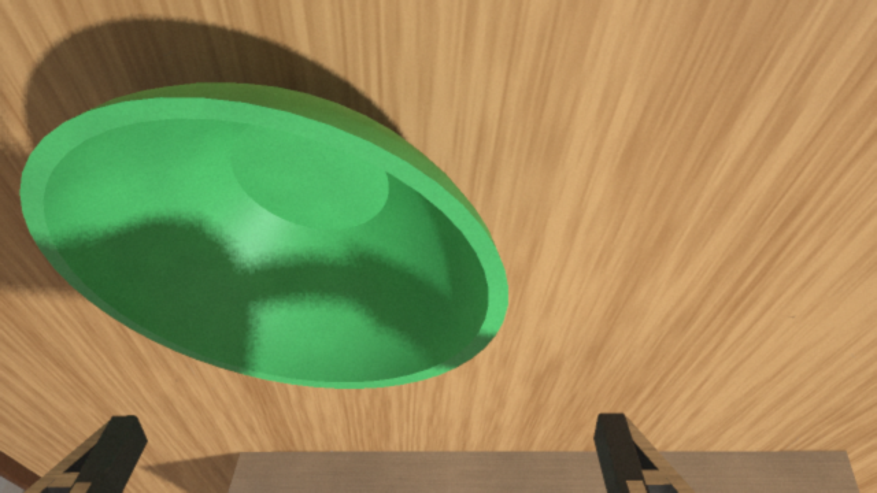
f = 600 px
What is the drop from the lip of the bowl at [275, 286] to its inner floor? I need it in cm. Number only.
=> 3.7
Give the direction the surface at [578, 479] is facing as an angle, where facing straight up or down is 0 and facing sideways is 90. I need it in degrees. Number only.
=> 90
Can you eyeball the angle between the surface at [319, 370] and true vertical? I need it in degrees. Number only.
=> 19
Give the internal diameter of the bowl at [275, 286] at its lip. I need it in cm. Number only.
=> 10.3
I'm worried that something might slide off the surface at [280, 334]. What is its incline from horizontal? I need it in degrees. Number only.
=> 55
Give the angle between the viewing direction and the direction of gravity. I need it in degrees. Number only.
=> 52
